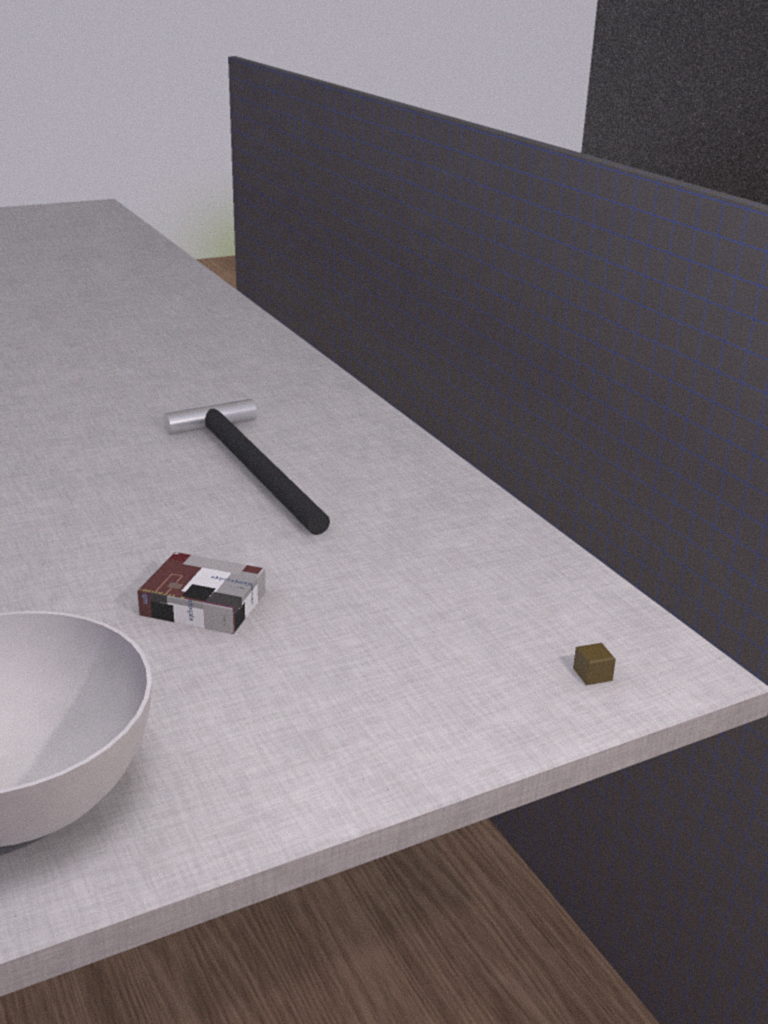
Question: Would you say the block seen at x=594, y=663 is wider than 4.8 cm?
Answer: no

Question: Would you mind estimating how wide the box seen at x=202, y=592 is? (in centimeters) A rough figure will do.
Answer: ~10 cm

